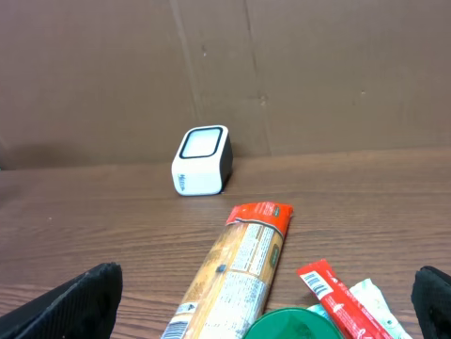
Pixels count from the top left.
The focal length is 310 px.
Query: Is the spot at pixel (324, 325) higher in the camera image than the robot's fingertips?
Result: no
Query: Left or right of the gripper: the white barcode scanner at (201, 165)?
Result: left
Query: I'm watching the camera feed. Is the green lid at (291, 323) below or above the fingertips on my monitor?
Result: below
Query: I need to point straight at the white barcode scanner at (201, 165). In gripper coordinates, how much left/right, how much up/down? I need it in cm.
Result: left: 11.7 cm and down: 14.0 cm
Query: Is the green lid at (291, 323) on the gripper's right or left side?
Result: right
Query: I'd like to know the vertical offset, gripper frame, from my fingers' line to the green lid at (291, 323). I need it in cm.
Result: down: 9.8 cm
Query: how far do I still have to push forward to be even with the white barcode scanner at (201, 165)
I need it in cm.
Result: 40.0 cm
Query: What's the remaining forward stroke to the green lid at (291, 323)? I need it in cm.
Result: 6.2 cm
